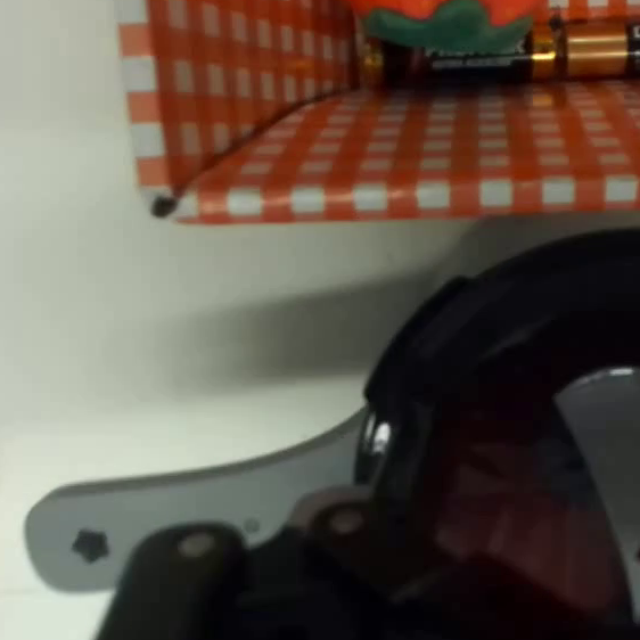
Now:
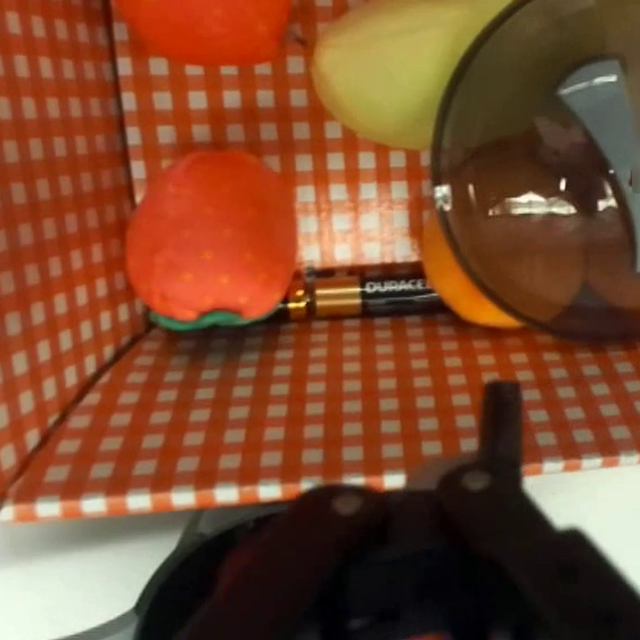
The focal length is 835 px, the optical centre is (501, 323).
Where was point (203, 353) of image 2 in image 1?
[427, 101]
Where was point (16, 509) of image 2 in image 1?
[201, 203]
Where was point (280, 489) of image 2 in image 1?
[574, 188]
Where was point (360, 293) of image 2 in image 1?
[626, 41]
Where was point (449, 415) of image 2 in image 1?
out of view
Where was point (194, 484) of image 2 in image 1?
[448, 179]
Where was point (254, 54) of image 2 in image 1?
out of view
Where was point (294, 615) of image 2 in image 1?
on the gripper
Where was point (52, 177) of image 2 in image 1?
out of view
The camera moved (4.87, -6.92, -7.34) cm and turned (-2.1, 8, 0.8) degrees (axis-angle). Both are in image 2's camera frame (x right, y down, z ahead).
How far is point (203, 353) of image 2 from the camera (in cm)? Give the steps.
Same point in image 1: (427, 101)
Lens distortion: small
Without the rotation = (427, 101) rotated by (2.1, -8, -0.8) degrees = (302, 64)
Disparity in y = 64 - 353 = -289 px
Pixels from centre = 64 - 323 = -259 px
Depth = (focal length * move down - pixels from centre * move ahead) / disparity = (835 * (-6.92) - (-259) * (-7.34)) / (-289) = (-5778.2 - 1901.06) / (-289) = -7679.26 / (-289) = 26.6 cm
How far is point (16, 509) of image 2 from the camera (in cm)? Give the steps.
Same point in image 1: (201, 203)
Lens distortion: small
Without the rotation = (201, 203) rotated by (2.1, -8, -0.8) degrees = (57, 168)
Disparity in y = 168 - 509 = -341 px
Pixels from centre = 168 - 323 = -155 px
Depth = (focal length * move down - pixels from centre * move ahead) / disparity = (835 * (-6.92) - (-155) * (-7.34)) / (-341) = (-5778.2 - 1137.7) / (-341) = -6915.9 / (-341) = 20.3 cm
